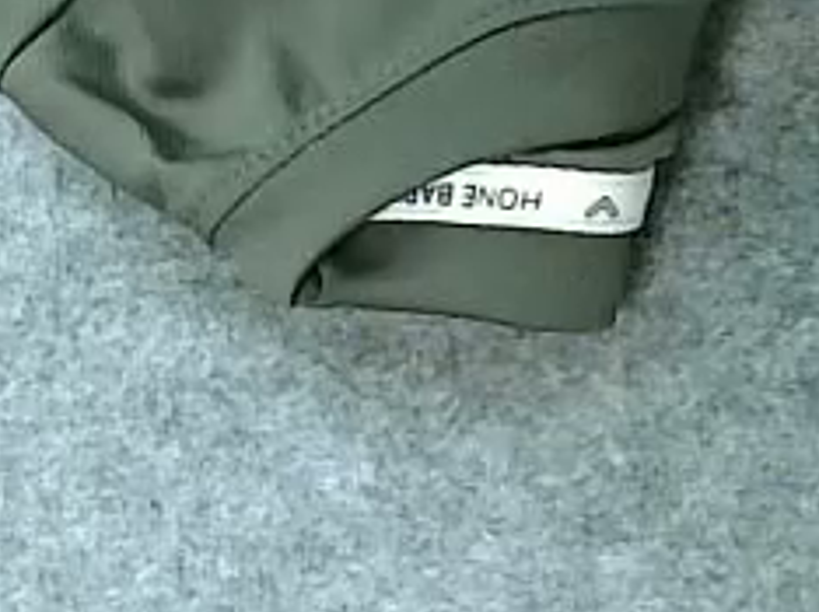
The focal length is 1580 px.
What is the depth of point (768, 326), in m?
0.26
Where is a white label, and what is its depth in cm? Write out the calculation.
Pixel: (495, 194)
Endpoints: (404, 199), (649, 199)
Size in pixels = 649 - 404 = 245 px
Real size ~ 3.9 cm
Depth = focal length * real size / size in pixels = 1580 * 3.9 / 245 = 25.2 cm
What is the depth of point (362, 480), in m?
0.29
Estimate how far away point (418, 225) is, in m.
0.26
